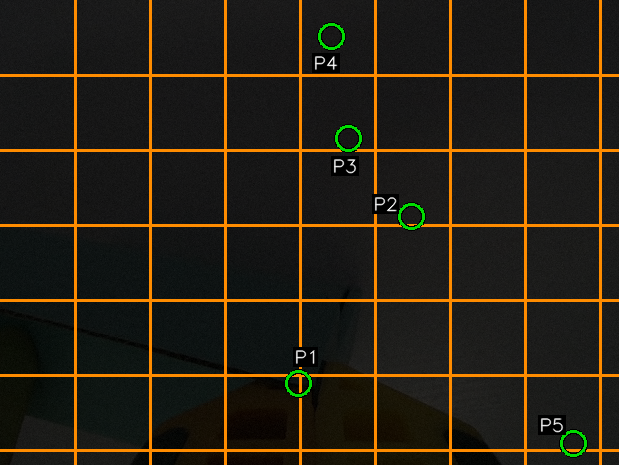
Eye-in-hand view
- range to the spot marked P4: 204 mm
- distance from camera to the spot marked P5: 197 mm
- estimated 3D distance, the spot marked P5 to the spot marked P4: 239 mm
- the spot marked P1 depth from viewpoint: 79 mm
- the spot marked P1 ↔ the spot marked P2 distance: 141 mm
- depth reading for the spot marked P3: 206 mm
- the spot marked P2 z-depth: 204 mm
